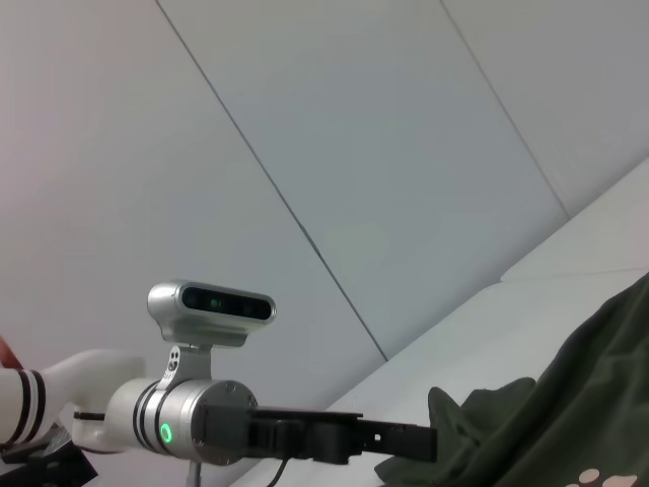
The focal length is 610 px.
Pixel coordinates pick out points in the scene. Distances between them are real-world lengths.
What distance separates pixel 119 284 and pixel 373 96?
47.3 cm

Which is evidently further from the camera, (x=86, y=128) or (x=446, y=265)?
(x=446, y=265)

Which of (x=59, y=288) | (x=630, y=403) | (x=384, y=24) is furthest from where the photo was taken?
(x=384, y=24)

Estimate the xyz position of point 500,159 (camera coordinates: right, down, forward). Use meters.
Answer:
(0.283, -0.145, 1.026)

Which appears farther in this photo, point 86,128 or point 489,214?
point 489,214

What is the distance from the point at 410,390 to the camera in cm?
75.0

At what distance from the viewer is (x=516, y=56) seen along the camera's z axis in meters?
1.042

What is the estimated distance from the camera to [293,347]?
2.977 feet

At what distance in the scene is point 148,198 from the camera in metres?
0.864

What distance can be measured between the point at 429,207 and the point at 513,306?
245 millimetres

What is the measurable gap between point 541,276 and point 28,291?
684 millimetres

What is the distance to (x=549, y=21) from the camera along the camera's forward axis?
106.2 centimetres

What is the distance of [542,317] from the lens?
710 mm

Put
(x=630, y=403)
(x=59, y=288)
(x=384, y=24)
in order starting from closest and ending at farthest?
1. (x=630, y=403)
2. (x=59, y=288)
3. (x=384, y=24)

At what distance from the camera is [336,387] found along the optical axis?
918mm

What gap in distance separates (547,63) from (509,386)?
0.674m

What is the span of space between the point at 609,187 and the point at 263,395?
69.3cm

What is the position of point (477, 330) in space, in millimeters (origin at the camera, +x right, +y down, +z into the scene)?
(191, 108, 800)

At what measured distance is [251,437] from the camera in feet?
1.217

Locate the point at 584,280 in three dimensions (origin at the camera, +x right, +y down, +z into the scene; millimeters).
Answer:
(301, 39, 732)

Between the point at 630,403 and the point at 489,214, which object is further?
the point at 489,214

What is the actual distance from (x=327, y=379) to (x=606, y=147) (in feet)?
2.097

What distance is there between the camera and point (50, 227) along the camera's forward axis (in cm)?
82.8
